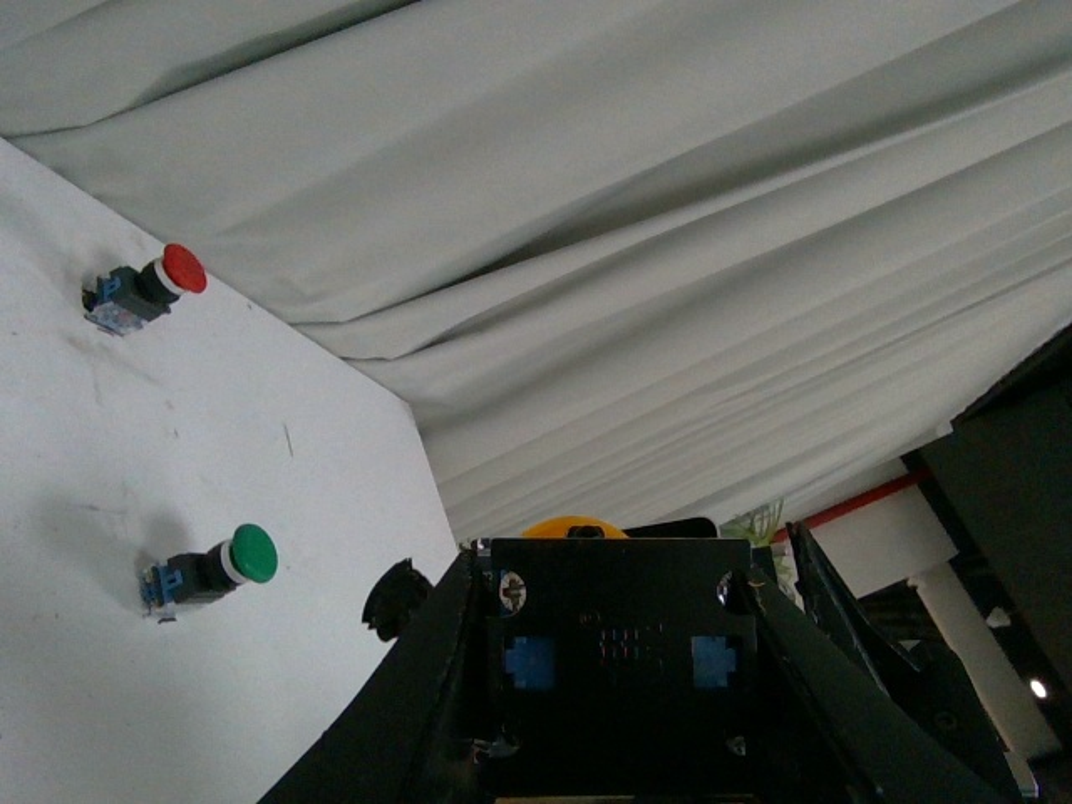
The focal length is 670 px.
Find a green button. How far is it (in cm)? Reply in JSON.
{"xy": [255, 556], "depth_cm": 40.6}
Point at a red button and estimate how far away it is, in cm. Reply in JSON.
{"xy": [185, 268], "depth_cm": 46.5}
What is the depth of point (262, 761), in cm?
43.8
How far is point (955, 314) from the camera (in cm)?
146.4
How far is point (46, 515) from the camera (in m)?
0.365
